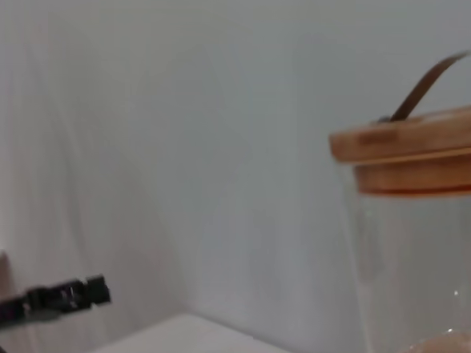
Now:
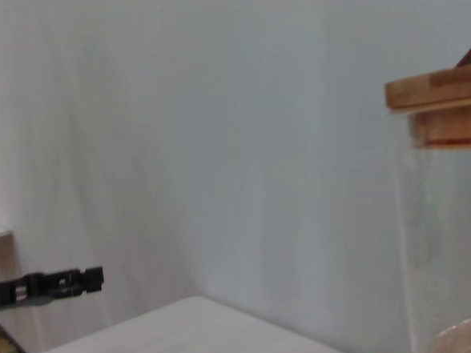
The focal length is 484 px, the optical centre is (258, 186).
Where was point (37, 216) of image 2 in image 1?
[31, 238]
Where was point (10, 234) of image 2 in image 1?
[5, 255]
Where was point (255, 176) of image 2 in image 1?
[241, 197]
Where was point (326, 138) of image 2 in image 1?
[306, 161]
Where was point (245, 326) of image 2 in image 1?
[236, 344]
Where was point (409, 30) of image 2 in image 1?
[378, 59]
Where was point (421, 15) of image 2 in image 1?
[388, 45]
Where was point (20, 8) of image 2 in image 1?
[8, 35]
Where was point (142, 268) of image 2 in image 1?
[136, 288]
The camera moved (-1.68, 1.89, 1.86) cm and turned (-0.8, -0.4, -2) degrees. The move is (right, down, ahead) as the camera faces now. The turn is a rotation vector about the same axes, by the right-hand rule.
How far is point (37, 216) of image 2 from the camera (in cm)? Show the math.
Same point in image 1: (31, 238)
Lens distortion: small
Without the rotation = (31, 238) rotated by (0.8, 0.4, 2) degrees = (34, 223)
Parallax in y = 223 - 216 = 7 px, too small to triangulate
Depth by eye ≈ 132.1 cm
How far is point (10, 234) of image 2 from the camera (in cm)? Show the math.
Same point in image 1: (5, 255)
Lens distortion: small
Without the rotation = (5, 255) rotated by (0.8, 0.4, 2) degrees = (8, 239)
Parallax in y = 239 - 234 = 5 px, too small to triangulate
Depth by eye ≈ 151.6 cm
